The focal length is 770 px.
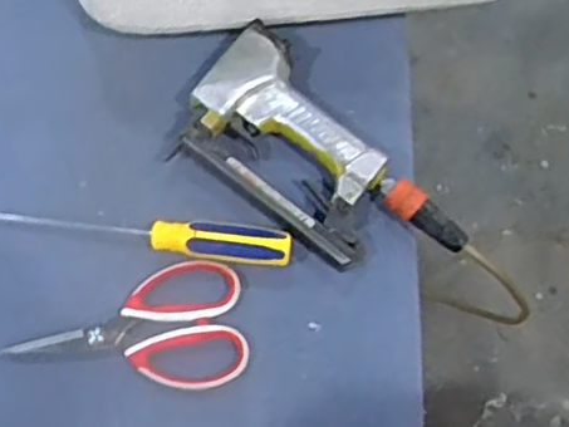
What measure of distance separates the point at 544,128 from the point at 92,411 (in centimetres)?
113.3

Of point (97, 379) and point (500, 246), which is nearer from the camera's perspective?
point (97, 379)

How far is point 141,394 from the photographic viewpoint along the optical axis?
0.59 m

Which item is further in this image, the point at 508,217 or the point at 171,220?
the point at 508,217

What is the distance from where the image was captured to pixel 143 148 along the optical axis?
654mm

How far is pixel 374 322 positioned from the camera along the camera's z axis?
0.63 metres

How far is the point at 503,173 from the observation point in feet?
4.75

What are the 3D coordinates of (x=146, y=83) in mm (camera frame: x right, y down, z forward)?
(-122, -114, 670)

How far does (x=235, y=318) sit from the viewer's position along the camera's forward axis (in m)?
0.61

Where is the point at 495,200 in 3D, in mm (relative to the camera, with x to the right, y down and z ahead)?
(391, -24, 1438)

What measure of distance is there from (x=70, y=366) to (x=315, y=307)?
0.20 metres

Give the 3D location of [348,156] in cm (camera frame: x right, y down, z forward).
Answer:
(5.3, -4.8, 64.3)

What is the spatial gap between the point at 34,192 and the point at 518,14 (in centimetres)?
109.7

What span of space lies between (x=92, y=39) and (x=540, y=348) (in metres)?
0.98

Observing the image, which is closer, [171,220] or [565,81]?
[171,220]

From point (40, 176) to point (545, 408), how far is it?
1.00 m

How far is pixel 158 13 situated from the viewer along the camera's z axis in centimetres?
63.7

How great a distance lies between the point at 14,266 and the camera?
624 mm

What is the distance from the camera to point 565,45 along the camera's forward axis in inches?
58.39

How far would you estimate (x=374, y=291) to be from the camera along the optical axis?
2.097 ft

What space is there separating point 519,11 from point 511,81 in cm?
12.9
